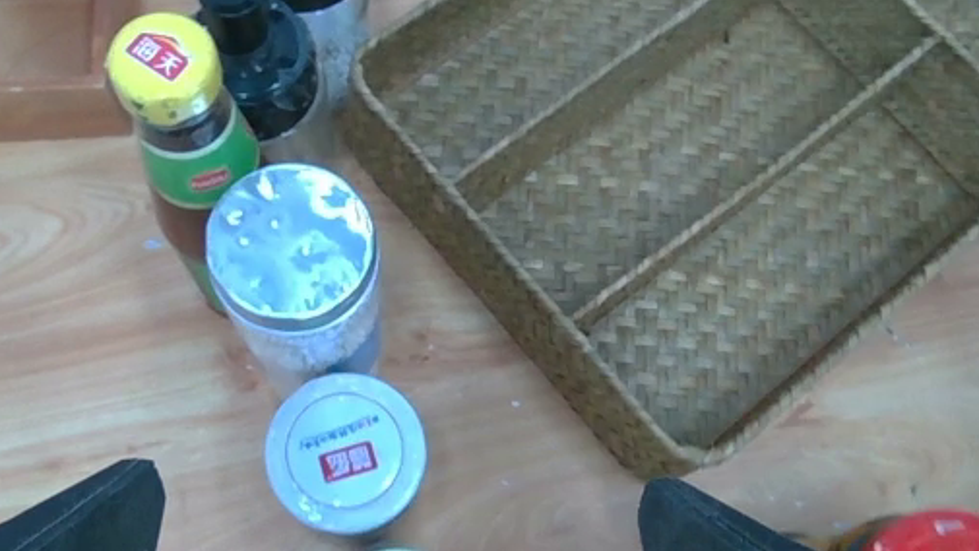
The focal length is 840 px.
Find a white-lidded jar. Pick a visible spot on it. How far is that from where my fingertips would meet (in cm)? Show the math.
Where the fingertips would meet: at (396, 486), depth ≈ 14.9 cm
White-lidded jar: at (347, 458), depth ≈ 31.5 cm
Ahead = object depth − fingertip depth = 31.5 − 14.9 = 16.6 cm
Right of the fingertips ≈ -1.9 cm
Down from the fingertips ≈ 1.0 cm
Total distance = √(ahead² + right² + down²) = √(16.6² + (-1.9)² + 1.0²) = 16.7 cm
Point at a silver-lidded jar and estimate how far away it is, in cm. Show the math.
Position in the image: (291, 245)
Edge pixels: (220, 297), (379, 253)
Apparent size = √((379 − 220)² + (297 − 253)²) = 165 px
Physical size ≈ 5.4 cm
Distance = focal length × physical size / apparent size = 840 × 5.4 / 165 = 27.5 cm
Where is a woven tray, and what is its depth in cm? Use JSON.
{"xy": [702, 119], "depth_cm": 45.9}
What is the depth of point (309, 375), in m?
0.332
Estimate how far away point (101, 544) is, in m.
0.123
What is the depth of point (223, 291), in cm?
27.7
